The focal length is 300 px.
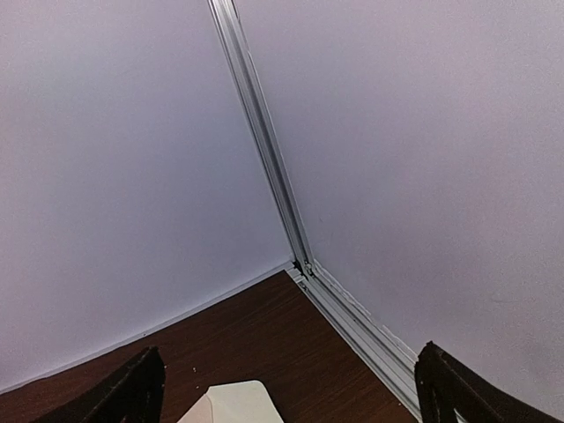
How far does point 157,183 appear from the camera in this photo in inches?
18.08

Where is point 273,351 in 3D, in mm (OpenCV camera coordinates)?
(-18, 206, 403)

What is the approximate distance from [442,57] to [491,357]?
0.801 feet

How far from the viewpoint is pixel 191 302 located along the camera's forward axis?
1.793ft

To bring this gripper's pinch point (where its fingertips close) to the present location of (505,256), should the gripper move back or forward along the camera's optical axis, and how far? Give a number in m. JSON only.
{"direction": "forward", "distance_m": 0.070}

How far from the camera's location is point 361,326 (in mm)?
410

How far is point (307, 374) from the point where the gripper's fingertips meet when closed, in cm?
30.7

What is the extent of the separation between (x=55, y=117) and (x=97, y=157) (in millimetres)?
100

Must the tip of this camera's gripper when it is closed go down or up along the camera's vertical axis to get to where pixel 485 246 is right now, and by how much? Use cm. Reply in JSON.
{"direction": "up", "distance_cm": 2.9}

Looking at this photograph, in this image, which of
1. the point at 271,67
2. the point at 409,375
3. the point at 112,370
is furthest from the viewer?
the point at 112,370

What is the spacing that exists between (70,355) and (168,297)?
10.89 inches

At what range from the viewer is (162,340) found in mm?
475

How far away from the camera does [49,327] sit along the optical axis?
17.12 inches

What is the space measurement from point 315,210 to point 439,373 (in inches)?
15.51

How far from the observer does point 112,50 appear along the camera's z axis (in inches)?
14.32

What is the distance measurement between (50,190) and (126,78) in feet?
0.724

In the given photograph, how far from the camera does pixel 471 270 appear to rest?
0.199 metres

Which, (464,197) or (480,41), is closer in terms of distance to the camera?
(480,41)

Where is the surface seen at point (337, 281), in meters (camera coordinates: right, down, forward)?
(0.089, 0.125, 0.507)

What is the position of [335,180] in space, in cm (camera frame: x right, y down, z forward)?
(6.0, -3.6, 36.0)

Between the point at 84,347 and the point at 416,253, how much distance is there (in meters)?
0.629

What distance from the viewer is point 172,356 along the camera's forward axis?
1.431ft

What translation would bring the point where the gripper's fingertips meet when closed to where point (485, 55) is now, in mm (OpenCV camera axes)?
(106, -137, 30)

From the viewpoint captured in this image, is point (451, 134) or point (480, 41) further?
point (451, 134)

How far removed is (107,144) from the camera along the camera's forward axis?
15.98 inches

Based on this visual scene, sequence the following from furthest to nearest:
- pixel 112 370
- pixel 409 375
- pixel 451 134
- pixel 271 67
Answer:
pixel 112 370, pixel 271 67, pixel 409 375, pixel 451 134

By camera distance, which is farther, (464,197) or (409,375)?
(409,375)
